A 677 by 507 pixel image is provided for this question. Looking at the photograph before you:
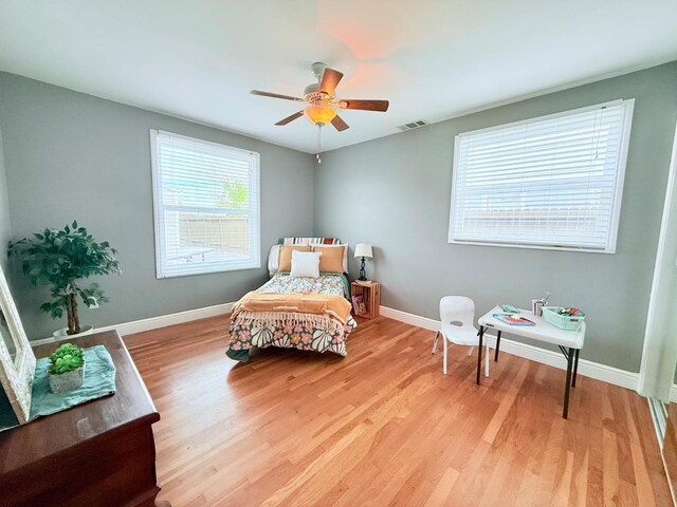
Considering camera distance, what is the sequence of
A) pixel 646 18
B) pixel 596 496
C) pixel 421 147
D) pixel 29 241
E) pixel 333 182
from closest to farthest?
1. pixel 596 496
2. pixel 646 18
3. pixel 29 241
4. pixel 421 147
5. pixel 333 182

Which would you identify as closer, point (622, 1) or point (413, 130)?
point (622, 1)

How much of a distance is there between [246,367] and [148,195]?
2288 mm

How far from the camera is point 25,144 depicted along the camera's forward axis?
2320 millimetres

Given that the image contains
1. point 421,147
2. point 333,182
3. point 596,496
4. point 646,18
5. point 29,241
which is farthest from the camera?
point 333,182

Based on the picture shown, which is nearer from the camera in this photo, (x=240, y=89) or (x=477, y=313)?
(x=240, y=89)

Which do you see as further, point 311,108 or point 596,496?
point 311,108

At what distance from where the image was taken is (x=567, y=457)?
4.90 feet

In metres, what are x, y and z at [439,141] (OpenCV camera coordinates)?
(1.21, -1.35, 3.10)

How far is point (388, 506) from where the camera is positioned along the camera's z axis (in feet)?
4.02

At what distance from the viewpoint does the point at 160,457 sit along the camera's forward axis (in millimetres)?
1437

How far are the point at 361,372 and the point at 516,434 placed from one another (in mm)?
1157

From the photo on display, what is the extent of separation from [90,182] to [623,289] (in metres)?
5.02

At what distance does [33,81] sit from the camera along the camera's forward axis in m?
2.31

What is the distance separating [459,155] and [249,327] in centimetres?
293

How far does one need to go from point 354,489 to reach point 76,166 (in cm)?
361

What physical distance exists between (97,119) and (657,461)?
5.12 metres

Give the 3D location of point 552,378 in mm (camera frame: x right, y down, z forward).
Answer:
(1879, 1099, 2260)

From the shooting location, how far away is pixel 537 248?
8.13 feet

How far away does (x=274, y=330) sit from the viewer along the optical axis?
8.26ft

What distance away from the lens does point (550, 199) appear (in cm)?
241

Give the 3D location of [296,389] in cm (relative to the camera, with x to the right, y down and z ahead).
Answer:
(-33, 109, 206)

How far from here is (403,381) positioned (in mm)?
2197
